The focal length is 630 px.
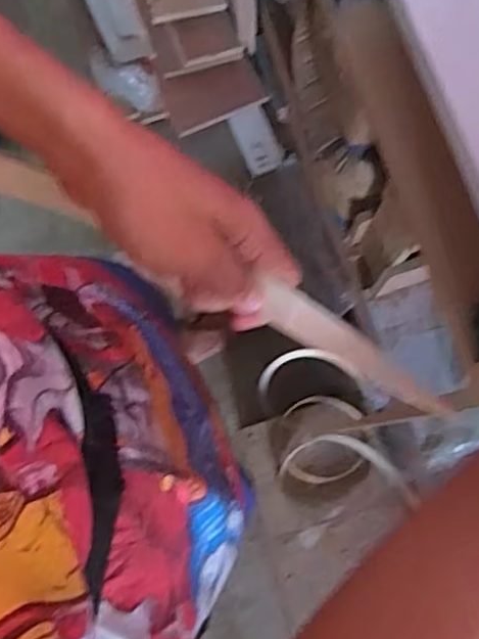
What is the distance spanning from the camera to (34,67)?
290 mm

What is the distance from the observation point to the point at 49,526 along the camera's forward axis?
28.5cm

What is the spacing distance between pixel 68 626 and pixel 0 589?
0.159 ft

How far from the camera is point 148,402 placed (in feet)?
1.421

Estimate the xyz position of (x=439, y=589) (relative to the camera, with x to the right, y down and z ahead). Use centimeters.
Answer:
(7.2, 9.2, 23.0)

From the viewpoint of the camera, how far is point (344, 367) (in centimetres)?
120.5

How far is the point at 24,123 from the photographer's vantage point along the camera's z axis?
0.985 ft

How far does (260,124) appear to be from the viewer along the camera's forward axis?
1.483 meters

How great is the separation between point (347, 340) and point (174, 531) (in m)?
0.185

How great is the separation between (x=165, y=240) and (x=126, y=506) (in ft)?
0.548

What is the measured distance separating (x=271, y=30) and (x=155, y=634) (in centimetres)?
140.0

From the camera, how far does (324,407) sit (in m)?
1.196

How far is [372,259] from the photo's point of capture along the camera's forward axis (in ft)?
3.945

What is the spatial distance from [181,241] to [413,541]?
0.168 metres

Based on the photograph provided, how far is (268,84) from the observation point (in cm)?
153.3

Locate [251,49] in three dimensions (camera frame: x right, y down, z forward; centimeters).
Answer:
(3.6, -67.5, 149.7)

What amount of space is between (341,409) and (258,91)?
793 mm

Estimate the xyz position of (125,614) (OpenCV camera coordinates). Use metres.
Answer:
(-0.064, 0.169, 0.403)
